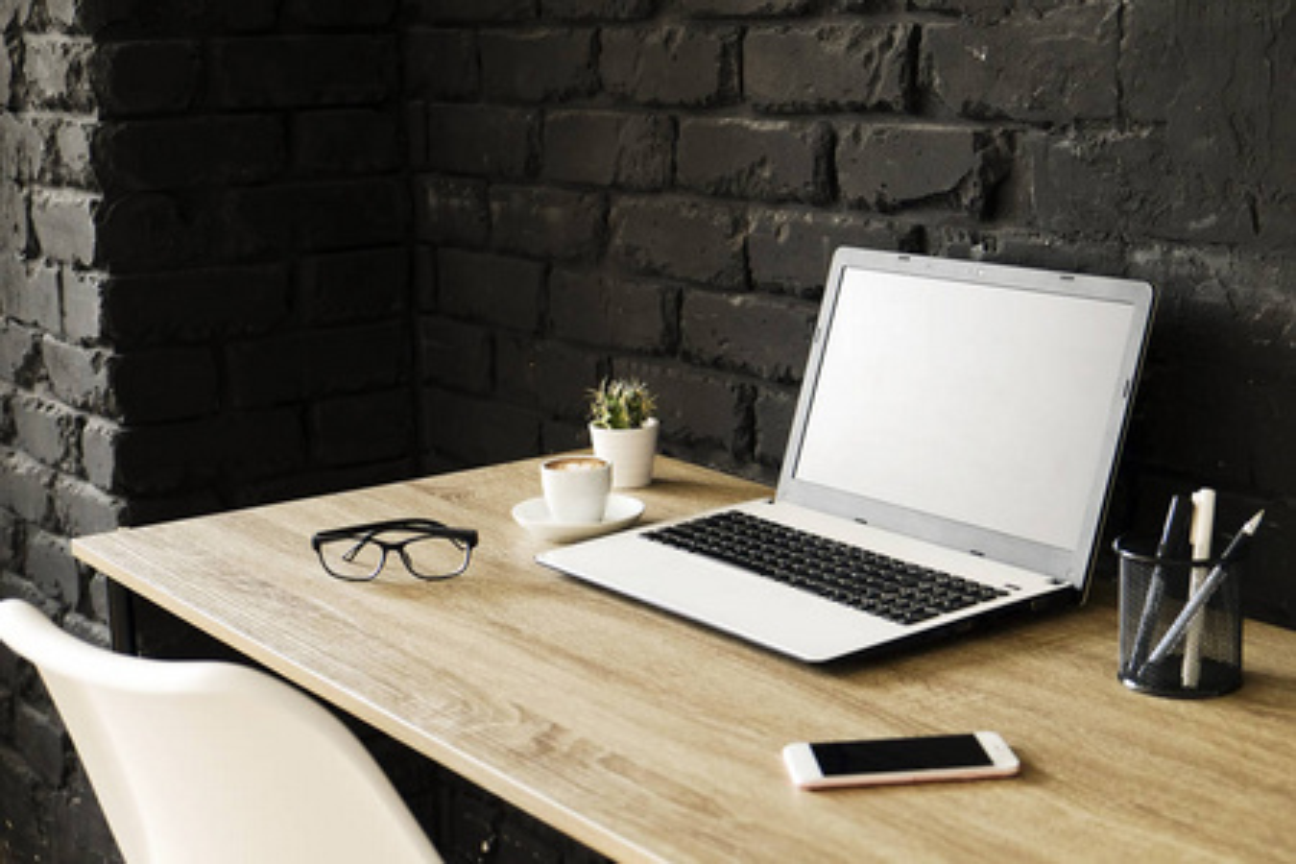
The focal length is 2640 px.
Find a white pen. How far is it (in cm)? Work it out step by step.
Position in the image: (1199, 580)
Edge pixels: (1190, 686), (1205, 491)
Span in the image = √((1205 - 1190)² + (686 - 491)²) = 196 px
True span ≈ 12.9 cm
Distance = focal length · true span / span in the image = 2640 · 12.9 / 196 = 173.8 cm
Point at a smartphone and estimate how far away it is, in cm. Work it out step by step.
Position in the image: (900, 761)
Edge pixels: (787, 764), (1015, 756)
Span in the image = √((1015 - 787)² + (764 - 756)²) = 228 px
True span ≈ 13.9 cm
Distance = focal length · true span / span in the image = 2640 · 13.9 / 228 = 160.9 cm
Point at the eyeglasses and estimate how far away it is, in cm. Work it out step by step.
Position in the image: (401, 540)
Edge pixels: (315, 551), (476, 542)
Span in the image = √((476 - 315)² + (551 - 542)²) = 161 px
True span ≈ 12.4 cm
Distance = focal length · true span / span in the image = 2640 · 12.4 / 161 = 203.3 cm
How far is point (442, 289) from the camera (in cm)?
266.7
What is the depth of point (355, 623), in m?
1.858
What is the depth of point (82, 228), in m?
2.477
